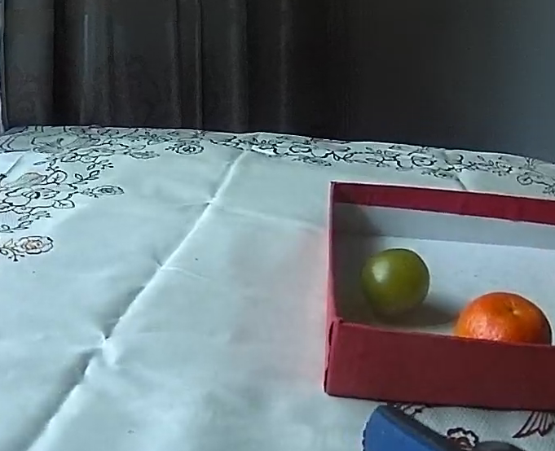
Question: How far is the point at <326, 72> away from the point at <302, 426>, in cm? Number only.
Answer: 120.7

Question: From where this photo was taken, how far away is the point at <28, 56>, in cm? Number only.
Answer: 67.5

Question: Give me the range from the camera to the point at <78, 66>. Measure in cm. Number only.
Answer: 71.5

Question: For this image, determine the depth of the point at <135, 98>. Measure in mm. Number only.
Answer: 837

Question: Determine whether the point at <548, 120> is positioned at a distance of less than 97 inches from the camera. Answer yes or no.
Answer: Yes

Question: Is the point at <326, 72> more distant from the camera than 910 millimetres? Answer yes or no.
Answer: Yes

